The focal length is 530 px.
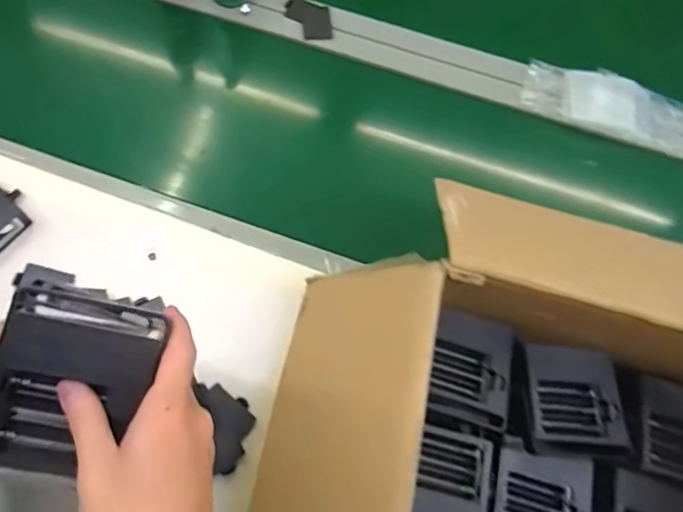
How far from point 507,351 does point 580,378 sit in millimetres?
71

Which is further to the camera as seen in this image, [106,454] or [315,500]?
[315,500]

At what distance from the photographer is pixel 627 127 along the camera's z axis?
2.582 ft

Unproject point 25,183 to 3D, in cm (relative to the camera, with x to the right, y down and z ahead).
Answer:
(-40.4, -9.1, 61.3)

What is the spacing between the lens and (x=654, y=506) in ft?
1.85

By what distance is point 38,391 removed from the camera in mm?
295

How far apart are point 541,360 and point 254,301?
1.074 feet

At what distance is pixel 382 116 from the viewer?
5.660 ft

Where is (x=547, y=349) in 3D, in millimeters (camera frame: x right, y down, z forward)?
(187, 82, 545)

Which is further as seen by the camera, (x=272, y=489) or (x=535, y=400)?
(x=535, y=400)

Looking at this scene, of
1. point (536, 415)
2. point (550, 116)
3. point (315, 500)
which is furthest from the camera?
point (550, 116)

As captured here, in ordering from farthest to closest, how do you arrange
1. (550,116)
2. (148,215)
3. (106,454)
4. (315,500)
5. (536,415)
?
(550,116) > (148,215) > (536,415) > (315,500) > (106,454)

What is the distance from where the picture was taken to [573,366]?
54.4 cm

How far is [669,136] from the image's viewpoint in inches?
31.37

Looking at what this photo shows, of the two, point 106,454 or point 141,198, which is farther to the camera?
point 141,198

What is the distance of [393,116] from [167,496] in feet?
5.08

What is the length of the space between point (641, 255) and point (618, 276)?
5.8 centimetres

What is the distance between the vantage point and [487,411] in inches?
20.17

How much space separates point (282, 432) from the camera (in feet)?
1.62

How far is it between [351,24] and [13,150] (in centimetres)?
52.0

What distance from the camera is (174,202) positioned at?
65.7cm

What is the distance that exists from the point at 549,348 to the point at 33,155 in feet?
2.08

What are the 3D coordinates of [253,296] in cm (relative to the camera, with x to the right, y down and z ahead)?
(-11.7, 4.8, 67.6)
